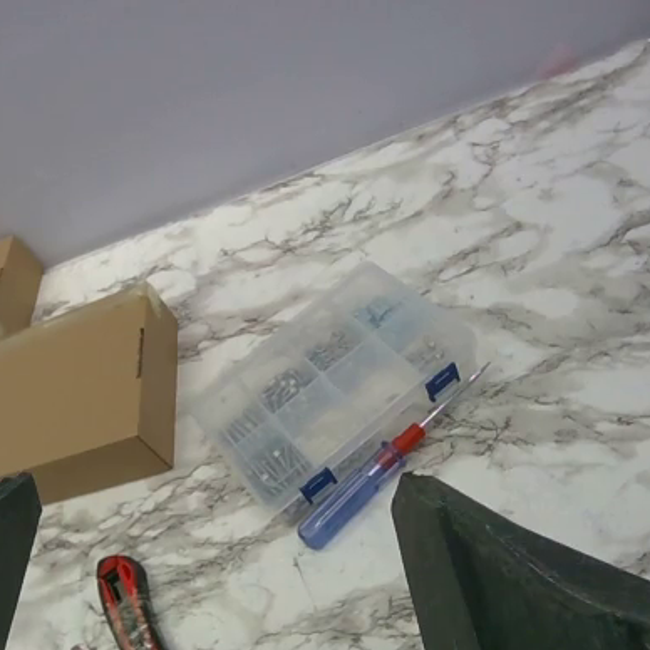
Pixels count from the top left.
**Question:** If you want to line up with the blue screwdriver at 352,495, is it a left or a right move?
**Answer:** right

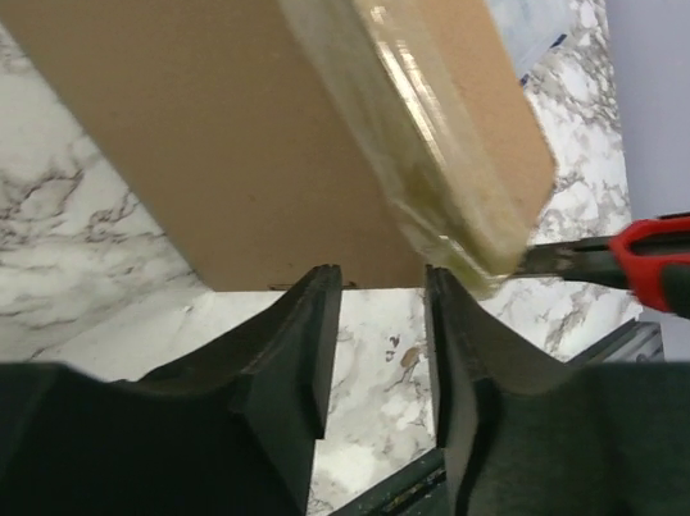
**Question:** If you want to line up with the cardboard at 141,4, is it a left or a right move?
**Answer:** left

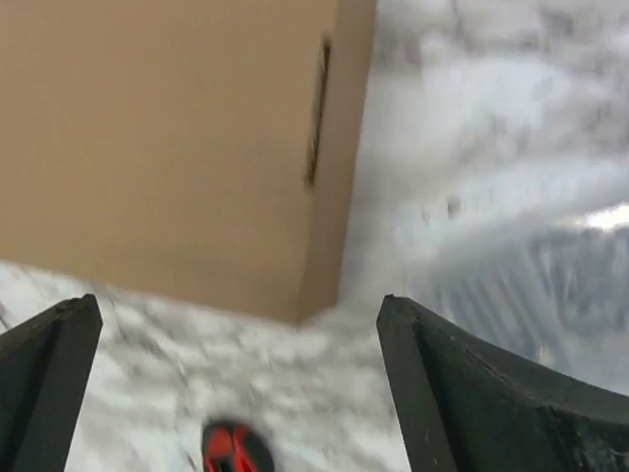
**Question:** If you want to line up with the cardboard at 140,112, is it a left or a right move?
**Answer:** left

